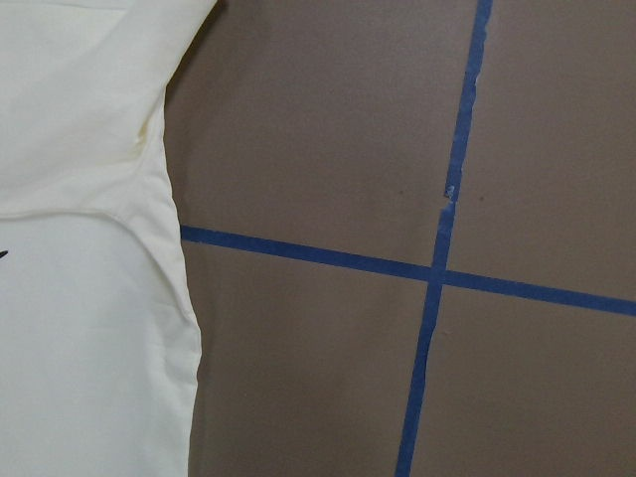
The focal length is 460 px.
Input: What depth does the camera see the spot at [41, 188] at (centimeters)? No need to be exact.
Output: 31cm
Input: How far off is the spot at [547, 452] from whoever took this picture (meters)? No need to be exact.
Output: 0.31m
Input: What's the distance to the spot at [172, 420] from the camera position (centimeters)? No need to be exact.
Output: 31cm
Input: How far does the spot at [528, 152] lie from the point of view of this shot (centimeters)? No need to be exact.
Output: 31cm
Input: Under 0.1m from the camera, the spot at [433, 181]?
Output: nope
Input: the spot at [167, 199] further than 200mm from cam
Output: yep
